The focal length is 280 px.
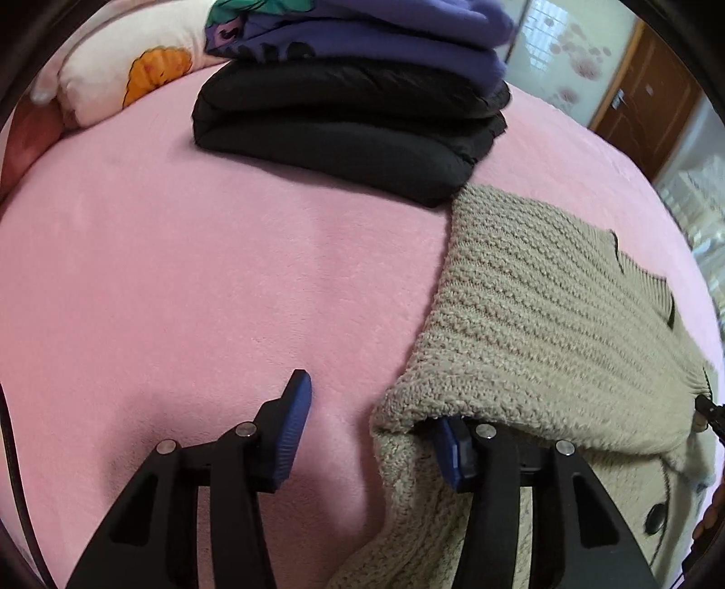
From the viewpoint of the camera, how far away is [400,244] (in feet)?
0.536

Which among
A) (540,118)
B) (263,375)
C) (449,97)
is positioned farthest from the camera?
(540,118)

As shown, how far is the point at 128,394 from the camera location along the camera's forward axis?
0.324ft

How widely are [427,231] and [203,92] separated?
0.205m

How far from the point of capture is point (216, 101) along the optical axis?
0.147m

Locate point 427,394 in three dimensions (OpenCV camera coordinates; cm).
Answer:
(2.4, 3.1, 9.5)

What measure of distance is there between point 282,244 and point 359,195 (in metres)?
0.065

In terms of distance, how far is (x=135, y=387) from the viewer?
101 mm

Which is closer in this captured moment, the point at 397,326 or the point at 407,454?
the point at 407,454

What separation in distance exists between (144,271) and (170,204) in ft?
0.200

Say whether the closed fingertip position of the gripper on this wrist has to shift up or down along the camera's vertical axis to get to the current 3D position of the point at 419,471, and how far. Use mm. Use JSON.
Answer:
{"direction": "down", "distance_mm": 27}

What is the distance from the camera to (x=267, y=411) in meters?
0.083

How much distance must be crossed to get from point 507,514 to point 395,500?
0.053 metres

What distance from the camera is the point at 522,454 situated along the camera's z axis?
6.6 centimetres

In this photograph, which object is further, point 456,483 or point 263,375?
point 263,375

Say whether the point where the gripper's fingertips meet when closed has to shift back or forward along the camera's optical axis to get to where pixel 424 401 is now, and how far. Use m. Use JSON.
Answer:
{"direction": "back", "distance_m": 0.037}

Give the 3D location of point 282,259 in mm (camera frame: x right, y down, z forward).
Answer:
(-43, -26, 149)

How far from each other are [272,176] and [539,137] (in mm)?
448

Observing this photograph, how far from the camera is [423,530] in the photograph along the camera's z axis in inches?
3.15

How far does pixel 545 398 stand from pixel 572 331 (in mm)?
55

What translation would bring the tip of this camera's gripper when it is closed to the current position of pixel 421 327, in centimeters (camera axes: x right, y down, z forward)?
(3.0, -2.4, 0.8)

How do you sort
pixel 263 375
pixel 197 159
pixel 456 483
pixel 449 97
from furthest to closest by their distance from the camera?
pixel 197 159, pixel 449 97, pixel 263 375, pixel 456 483

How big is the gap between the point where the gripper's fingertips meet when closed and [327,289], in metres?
0.048

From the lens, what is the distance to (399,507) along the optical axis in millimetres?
85

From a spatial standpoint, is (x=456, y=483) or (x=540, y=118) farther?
(x=540, y=118)

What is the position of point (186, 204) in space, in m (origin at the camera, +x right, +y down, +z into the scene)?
(-0.125, -0.073, 0.161)

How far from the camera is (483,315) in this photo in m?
0.123
